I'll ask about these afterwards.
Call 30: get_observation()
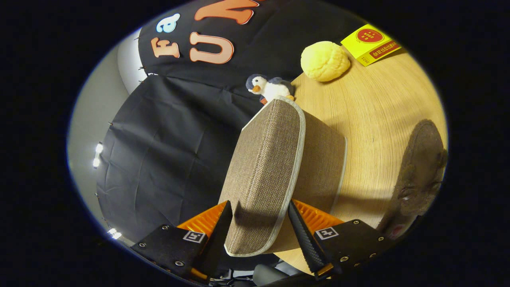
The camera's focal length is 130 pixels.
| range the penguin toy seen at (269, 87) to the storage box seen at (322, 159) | 45.8 cm |
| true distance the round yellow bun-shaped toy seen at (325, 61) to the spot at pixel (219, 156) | 91.2 cm |
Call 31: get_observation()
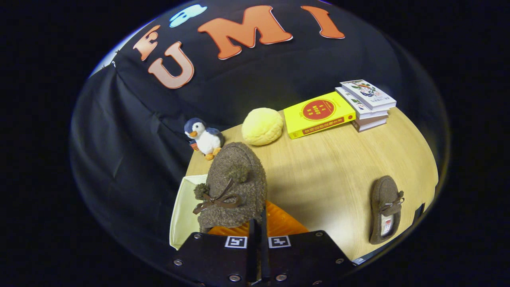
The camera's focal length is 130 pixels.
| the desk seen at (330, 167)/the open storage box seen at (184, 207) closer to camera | the open storage box |
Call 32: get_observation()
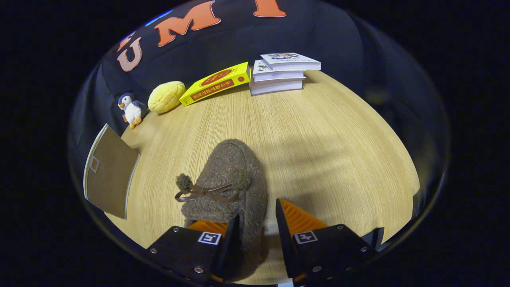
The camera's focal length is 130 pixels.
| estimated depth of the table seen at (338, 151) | 20.1 cm |
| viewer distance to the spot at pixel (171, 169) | 23.8 cm |
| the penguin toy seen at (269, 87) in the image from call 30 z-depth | 50.9 cm |
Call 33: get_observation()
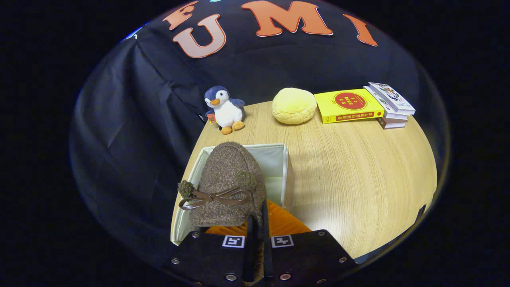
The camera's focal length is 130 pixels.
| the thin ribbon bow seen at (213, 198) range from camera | 11.3 cm |
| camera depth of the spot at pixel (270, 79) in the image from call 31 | 55.4 cm |
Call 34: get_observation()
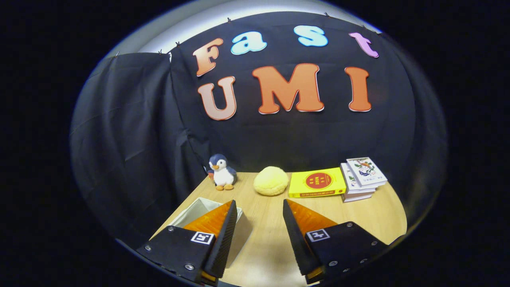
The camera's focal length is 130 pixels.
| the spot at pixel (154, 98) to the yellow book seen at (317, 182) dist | 134.4 cm |
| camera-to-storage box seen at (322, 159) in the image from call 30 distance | 18.8 cm |
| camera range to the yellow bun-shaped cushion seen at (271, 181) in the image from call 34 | 58.6 cm |
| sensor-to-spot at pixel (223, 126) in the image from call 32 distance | 29.2 cm |
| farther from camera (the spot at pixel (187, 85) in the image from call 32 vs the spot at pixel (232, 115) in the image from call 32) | the spot at pixel (187, 85) in the image from call 32 |
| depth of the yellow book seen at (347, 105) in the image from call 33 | 39.3 cm |
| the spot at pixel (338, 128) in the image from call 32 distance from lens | 23.4 cm |
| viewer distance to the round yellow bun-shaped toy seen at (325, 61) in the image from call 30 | 24.8 cm |
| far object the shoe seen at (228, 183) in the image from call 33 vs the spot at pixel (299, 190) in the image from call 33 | the spot at pixel (299, 190) in the image from call 33 |
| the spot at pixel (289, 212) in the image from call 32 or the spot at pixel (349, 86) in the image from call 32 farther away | the spot at pixel (349, 86) in the image from call 32 |
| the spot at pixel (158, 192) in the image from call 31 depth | 70.7 cm |
